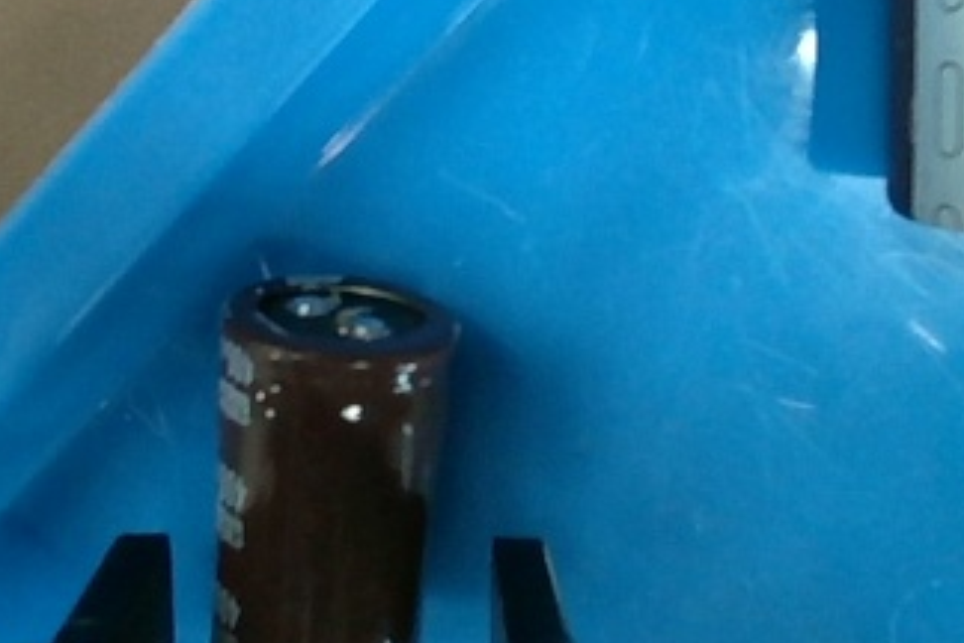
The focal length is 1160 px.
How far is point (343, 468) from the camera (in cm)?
13.4
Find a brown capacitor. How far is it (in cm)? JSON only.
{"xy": [322, 570], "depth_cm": 13.7}
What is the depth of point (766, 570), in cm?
16.7
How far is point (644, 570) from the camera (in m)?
0.168
